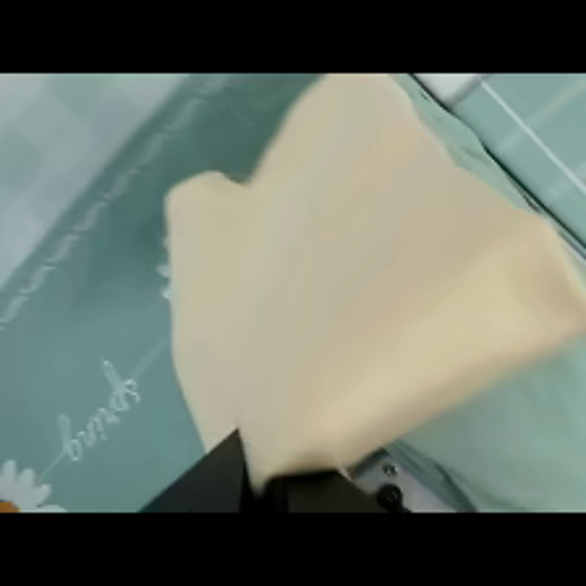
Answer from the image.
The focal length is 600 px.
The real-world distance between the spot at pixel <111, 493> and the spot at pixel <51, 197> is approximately 10.6 inches.
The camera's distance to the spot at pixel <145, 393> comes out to 20.8 inches.
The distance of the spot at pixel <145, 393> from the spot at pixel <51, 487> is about 5.2 inches.
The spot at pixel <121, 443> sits 21.2 inches from the camera.
